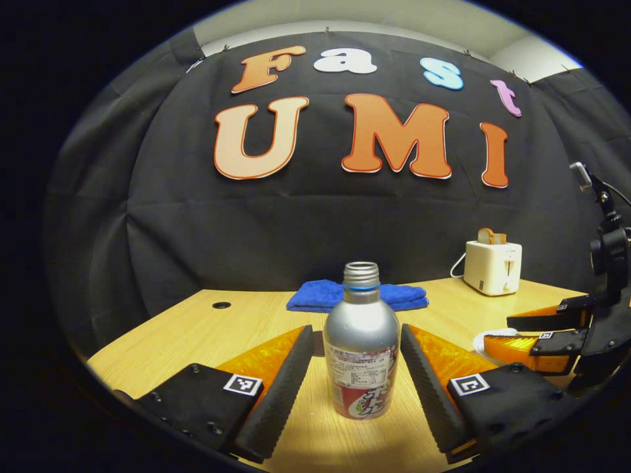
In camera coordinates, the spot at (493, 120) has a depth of 450 millimeters.
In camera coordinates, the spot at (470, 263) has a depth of 513 millimeters.
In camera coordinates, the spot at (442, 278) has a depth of 612 millimeters.
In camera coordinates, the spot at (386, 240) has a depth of 593 millimeters.
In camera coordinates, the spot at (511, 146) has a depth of 448 millimeters.
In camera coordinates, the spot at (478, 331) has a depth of 255 millimeters.
